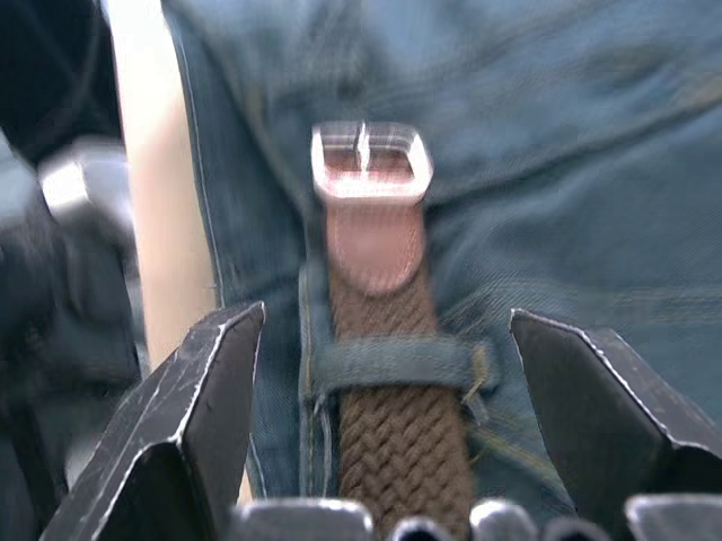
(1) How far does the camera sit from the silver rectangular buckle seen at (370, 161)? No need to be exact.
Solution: Looks like 17 cm.
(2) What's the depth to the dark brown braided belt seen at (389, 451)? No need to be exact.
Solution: Estimated at 13 cm.
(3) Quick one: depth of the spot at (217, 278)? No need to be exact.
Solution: 17 cm from the camera.
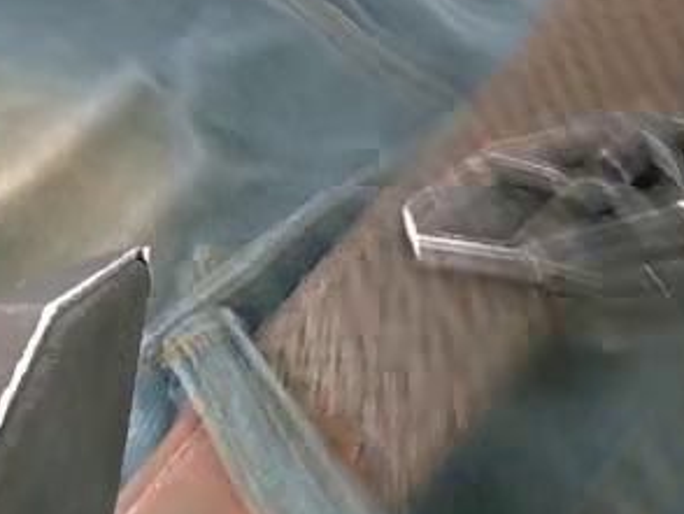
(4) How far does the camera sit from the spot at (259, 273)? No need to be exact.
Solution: Looks like 20 cm.
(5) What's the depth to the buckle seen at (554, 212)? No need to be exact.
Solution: Estimated at 13 cm.
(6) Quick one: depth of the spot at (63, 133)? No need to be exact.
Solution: 24 cm from the camera.
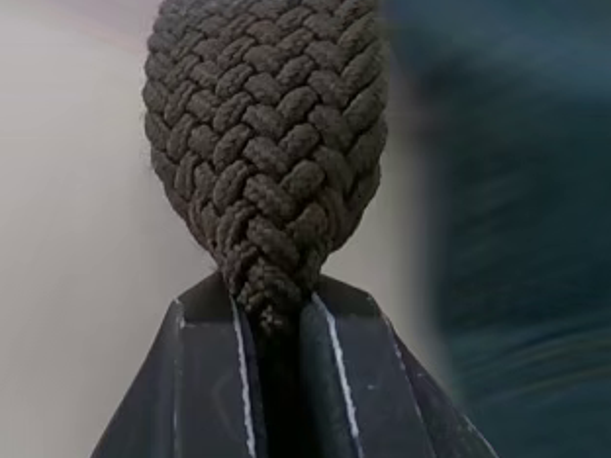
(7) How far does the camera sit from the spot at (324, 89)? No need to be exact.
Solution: Looks like 9 cm.
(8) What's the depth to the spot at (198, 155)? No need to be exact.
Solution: Estimated at 9 cm.
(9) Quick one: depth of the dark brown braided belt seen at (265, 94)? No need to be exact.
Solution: 9 cm from the camera.
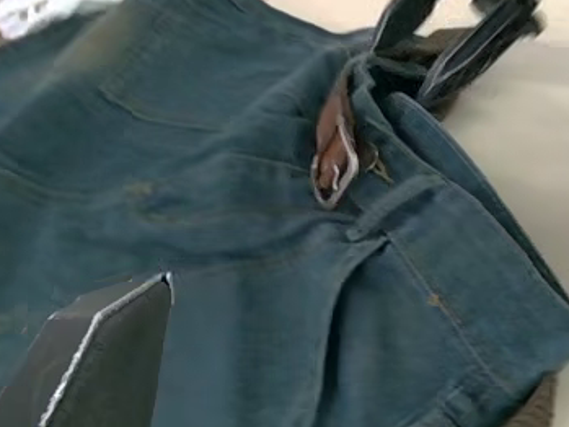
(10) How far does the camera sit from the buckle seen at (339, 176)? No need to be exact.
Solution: Looks like 35 cm.
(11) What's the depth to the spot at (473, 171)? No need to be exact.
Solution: Estimated at 33 cm.
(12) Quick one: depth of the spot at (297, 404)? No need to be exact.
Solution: 26 cm from the camera.
